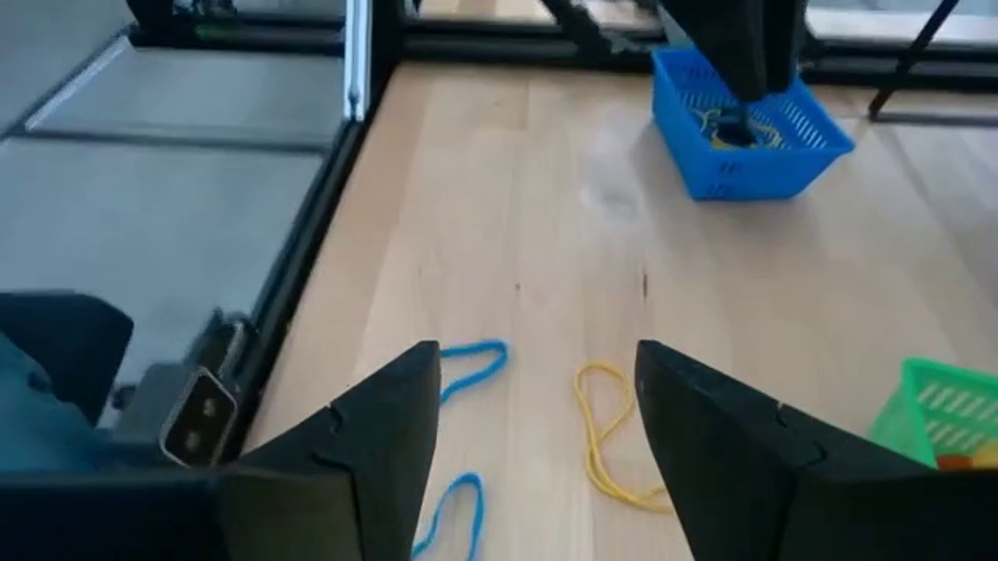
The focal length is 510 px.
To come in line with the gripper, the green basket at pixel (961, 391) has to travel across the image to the left.
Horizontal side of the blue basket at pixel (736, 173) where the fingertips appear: left
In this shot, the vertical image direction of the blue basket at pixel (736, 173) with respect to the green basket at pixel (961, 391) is up.
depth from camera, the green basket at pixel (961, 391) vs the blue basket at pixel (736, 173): closer
